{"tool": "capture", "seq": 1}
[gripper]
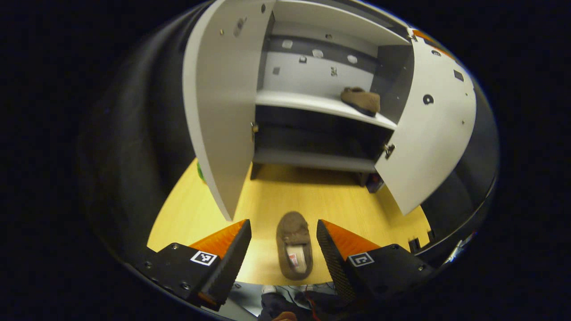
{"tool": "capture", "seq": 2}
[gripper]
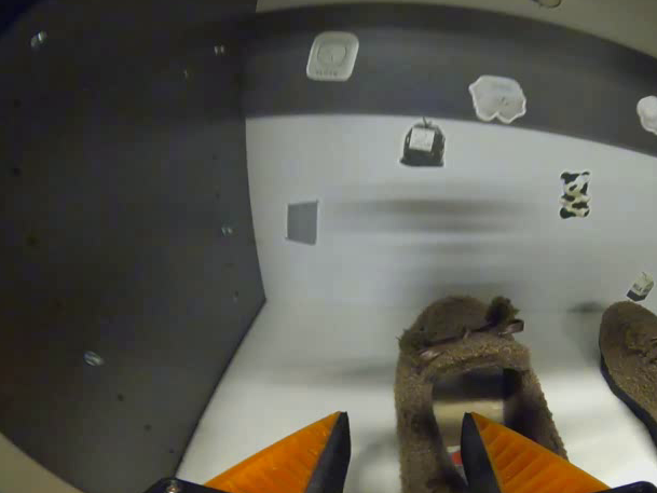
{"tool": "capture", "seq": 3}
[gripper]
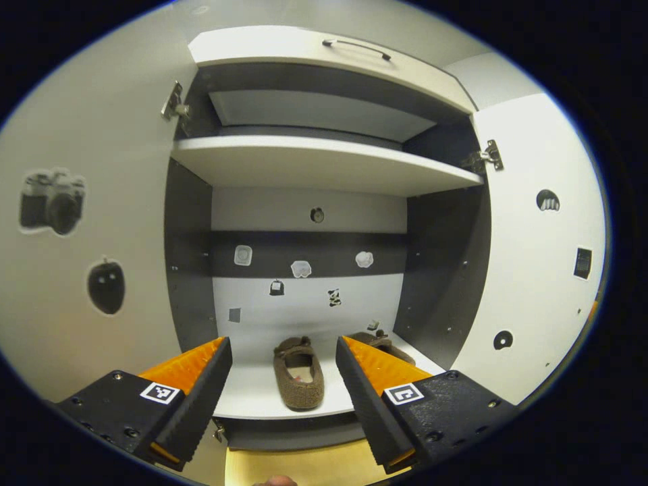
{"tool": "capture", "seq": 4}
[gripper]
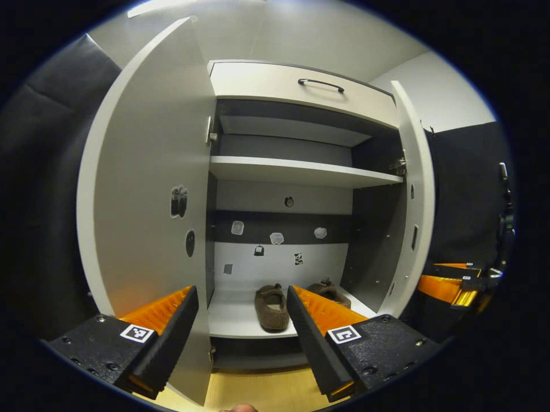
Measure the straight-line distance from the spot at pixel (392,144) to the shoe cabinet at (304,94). 28.6 centimeters
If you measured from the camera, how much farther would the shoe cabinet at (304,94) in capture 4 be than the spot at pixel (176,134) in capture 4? 17.2 centimeters
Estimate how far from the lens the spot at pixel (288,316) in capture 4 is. 34.9 centimeters
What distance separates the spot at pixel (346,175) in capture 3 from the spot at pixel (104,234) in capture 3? 33.0 centimeters
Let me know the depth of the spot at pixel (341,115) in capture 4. 36.2 centimeters
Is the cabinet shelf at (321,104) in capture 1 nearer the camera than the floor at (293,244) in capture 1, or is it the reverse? the floor
